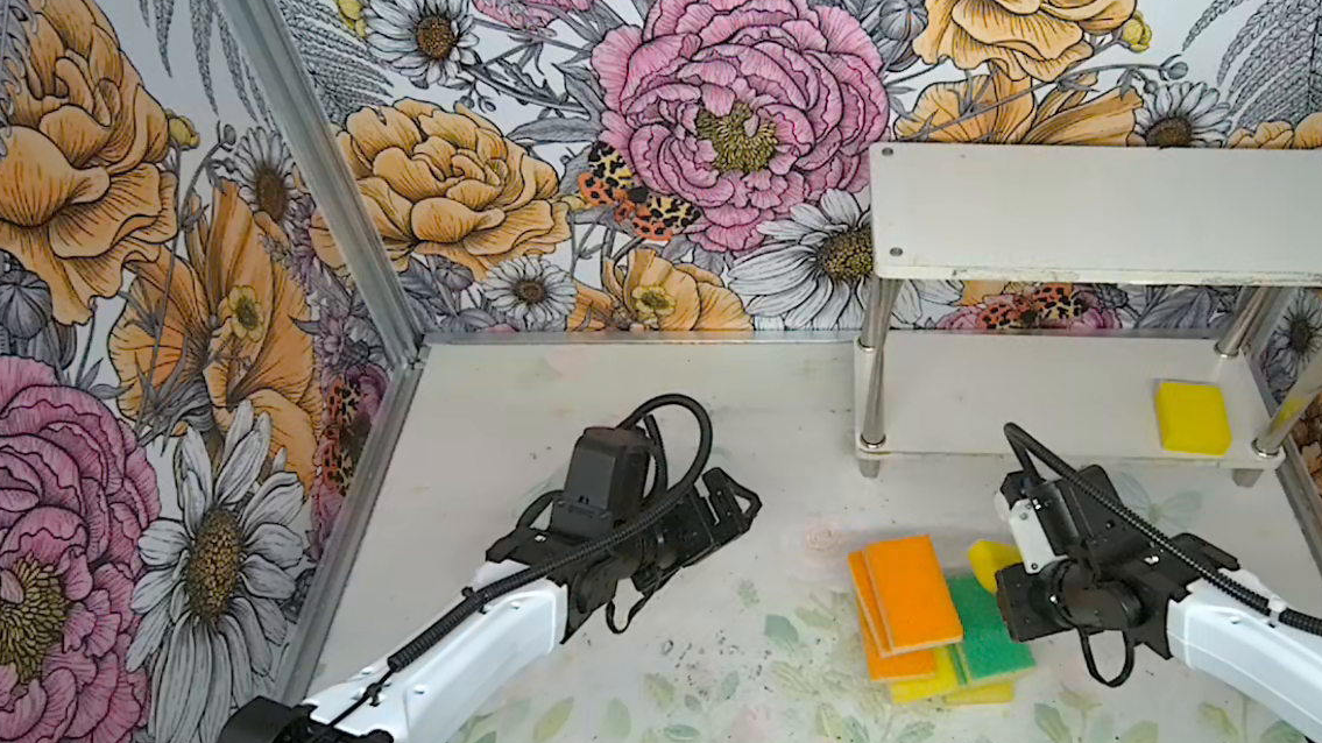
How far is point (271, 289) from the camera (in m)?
0.97
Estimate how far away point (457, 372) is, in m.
1.22
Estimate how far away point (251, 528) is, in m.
0.93
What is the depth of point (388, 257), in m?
1.18
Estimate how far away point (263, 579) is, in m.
0.95
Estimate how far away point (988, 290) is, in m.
1.24
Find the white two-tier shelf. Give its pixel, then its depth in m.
(935, 394), 1.082 m
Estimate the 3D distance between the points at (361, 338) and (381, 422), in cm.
12.0
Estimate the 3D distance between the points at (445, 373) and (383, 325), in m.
0.11
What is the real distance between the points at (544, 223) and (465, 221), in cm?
10.3
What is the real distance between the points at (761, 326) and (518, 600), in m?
0.76
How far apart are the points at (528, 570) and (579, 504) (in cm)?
9.8
